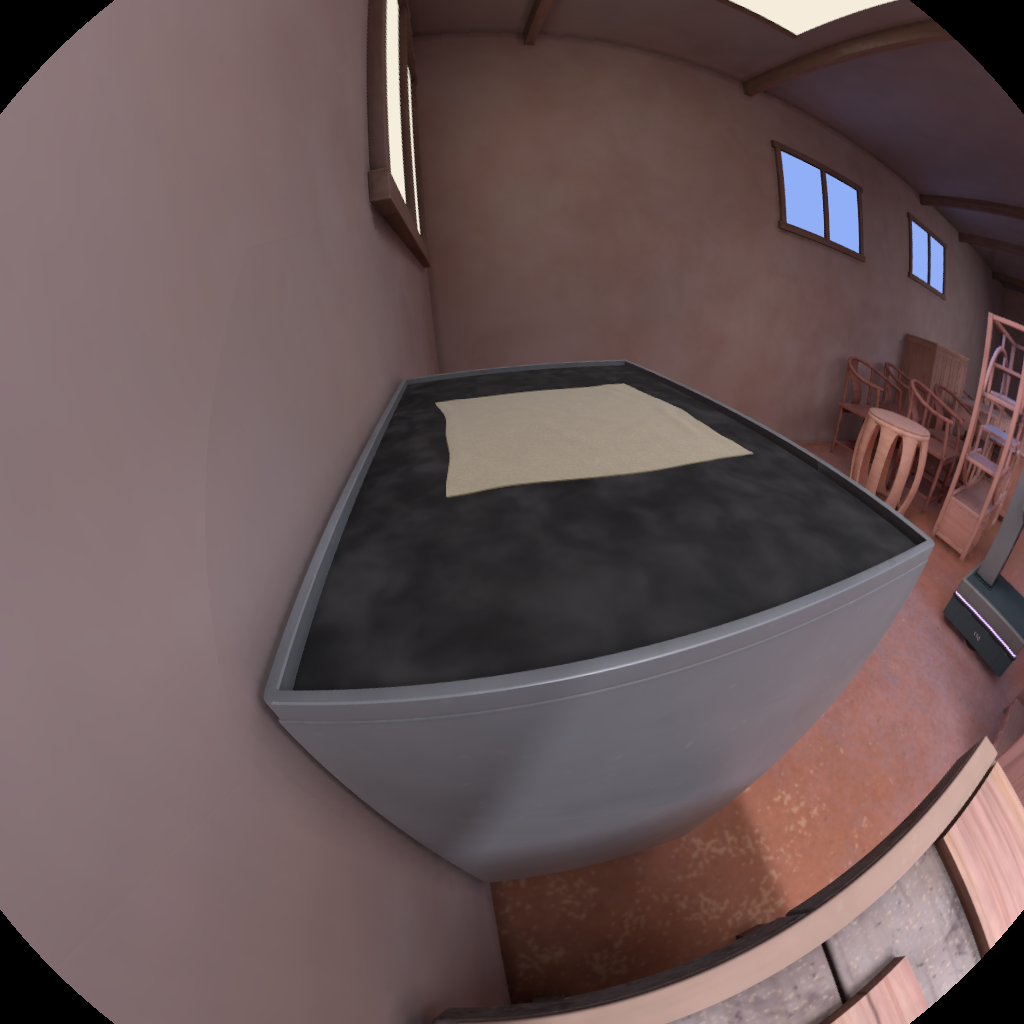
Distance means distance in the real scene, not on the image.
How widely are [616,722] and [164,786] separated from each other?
0.202 meters

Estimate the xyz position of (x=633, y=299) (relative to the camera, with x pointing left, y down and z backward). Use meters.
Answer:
(-0.743, -1.300, -2.070)

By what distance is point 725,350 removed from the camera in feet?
7.546

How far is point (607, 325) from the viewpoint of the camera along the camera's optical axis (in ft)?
7.027

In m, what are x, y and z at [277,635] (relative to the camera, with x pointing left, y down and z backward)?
(0.124, 0.065, -0.174)

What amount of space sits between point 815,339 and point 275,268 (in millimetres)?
3610

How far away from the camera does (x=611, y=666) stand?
0.151 m

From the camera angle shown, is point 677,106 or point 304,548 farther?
point 677,106

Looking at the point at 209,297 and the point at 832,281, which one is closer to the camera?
the point at 209,297

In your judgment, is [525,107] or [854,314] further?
[854,314]

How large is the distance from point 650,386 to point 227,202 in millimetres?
600

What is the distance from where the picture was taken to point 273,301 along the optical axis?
19.2 centimetres

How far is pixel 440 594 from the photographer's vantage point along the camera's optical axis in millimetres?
211

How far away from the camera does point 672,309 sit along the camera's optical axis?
2.122 metres

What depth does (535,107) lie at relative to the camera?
53.74 inches

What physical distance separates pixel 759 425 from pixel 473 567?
383mm

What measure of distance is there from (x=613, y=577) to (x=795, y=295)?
10.817ft

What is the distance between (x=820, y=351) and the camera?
236.1 centimetres

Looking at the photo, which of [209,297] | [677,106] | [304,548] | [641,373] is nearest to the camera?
[209,297]

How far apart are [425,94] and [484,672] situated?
2677 millimetres

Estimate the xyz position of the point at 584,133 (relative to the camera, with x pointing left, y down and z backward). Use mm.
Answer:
(-420, -2195, -1480)

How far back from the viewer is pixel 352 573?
0.231 metres

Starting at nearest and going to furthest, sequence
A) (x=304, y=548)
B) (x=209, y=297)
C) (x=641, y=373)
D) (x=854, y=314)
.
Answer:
1. (x=209, y=297)
2. (x=304, y=548)
3. (x=641, y=373)
4. (x=854, y=314)
